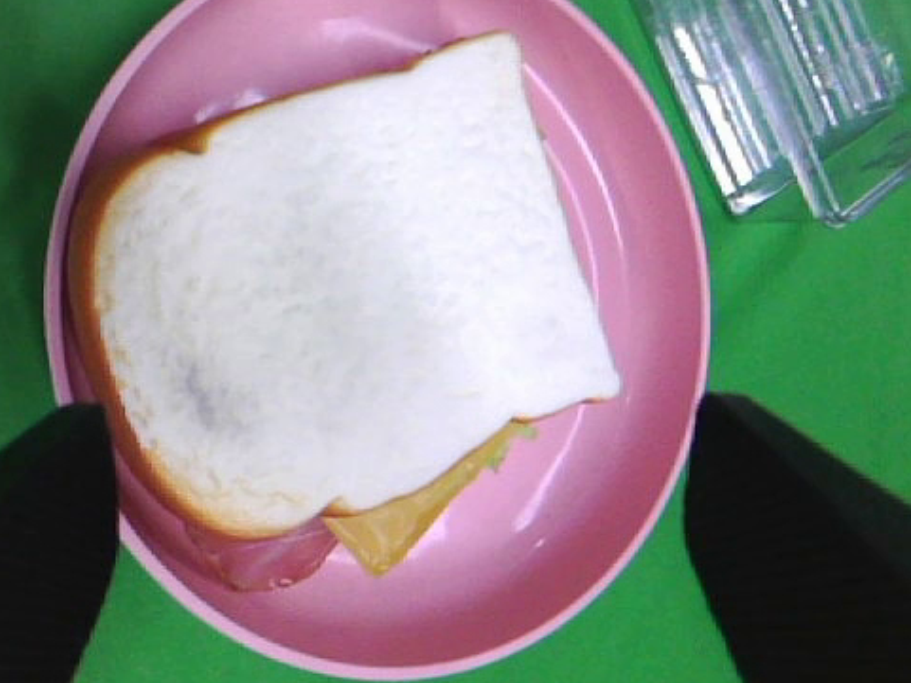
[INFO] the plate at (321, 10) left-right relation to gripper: left
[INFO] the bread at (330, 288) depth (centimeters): 22.7
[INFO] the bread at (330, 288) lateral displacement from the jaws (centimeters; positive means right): -1.5
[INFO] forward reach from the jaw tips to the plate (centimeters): 17.9
